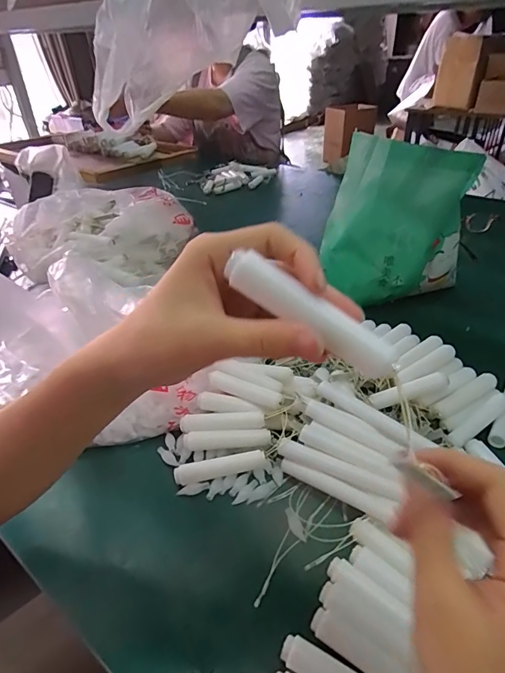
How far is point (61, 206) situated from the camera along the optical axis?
0.73 metres

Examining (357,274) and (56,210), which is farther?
(56,210)

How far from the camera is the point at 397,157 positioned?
1.753 ft

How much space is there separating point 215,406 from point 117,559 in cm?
17.1

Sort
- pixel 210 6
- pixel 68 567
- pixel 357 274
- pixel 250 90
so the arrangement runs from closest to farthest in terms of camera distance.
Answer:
pixel 68 567, pixel 210 6, pixel 357 274, pixel 250 90

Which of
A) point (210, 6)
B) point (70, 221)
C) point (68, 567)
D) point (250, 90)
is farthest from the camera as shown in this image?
point (250, 90)

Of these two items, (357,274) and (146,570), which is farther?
(357,274)

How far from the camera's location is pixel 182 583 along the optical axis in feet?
1.13

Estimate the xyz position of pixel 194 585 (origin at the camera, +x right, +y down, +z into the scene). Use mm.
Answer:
(-48, 205, 342)

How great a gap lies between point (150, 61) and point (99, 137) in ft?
2.00

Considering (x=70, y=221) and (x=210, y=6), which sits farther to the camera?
(x=70, y=221)

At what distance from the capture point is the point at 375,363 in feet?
0.62

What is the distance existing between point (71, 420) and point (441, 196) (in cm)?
50.3

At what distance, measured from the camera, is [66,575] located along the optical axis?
36.7 centimetres

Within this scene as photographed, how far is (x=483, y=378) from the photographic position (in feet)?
1.57

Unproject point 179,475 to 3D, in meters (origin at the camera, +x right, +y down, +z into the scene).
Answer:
(-0.073, 0.139, 0.414)

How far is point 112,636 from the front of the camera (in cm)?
31.6

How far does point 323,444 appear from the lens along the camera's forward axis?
0.40 meters

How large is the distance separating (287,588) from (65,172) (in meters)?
0.86

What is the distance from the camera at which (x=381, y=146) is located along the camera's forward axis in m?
0.57

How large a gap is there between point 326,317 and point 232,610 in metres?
0.26

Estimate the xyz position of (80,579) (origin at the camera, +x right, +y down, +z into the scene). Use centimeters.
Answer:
(-15.0, 21.2, 36.3)

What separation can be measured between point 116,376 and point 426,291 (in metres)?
0.58
